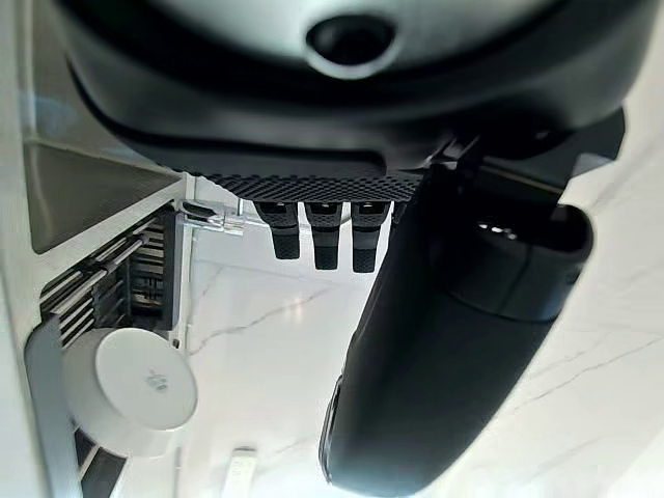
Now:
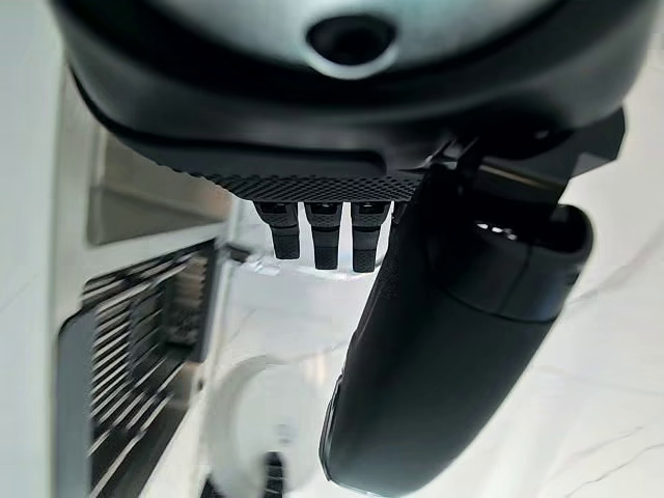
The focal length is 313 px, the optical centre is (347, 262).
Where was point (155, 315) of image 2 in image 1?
[117, 287]
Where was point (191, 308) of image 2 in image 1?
[154, 274]
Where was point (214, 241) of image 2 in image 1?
[171, 203]
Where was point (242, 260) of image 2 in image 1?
[204, 220]
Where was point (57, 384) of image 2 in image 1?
[33, 393]
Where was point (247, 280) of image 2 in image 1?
[211, 238]
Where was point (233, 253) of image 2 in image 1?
[193, 212]
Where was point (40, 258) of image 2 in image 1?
out of view
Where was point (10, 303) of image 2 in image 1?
out of view
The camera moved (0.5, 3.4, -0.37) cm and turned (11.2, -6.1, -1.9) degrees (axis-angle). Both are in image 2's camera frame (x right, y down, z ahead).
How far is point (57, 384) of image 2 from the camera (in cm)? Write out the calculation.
In image 1: (33, 393)
Lens distortion: small
Corrected for the turn = (33, 393) rotated by (-11.2, 6.1, 1.9) degrees = (62, 444)
Disparity in y = 444 - 384 = 60 px
Pixels from centre = 444 - 262 = 182 px
Depth = (focal length × move down - pixels from centre × move ahead) / disparity = (313 × 3.4 - 182 × (-0.37)) / 60 = (1064.2 - (-67.34)) / 60 = 1131.54 / 60 = 18.9 cm
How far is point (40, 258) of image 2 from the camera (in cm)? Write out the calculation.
In image 1: out of view, so can't triangulate
Depth by eye ≈ 15.5 cm
